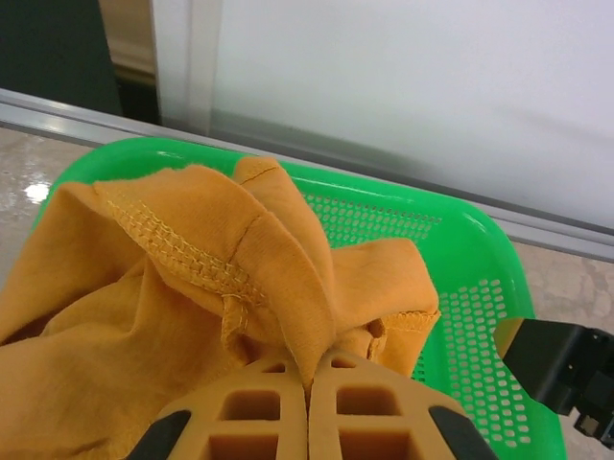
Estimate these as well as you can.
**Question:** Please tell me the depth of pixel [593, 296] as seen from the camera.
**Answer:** Roughly 46.8 centimeters.

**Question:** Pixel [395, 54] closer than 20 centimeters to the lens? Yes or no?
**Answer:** No

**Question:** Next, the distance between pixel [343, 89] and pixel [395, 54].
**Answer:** Just about 6.8 centimeters.

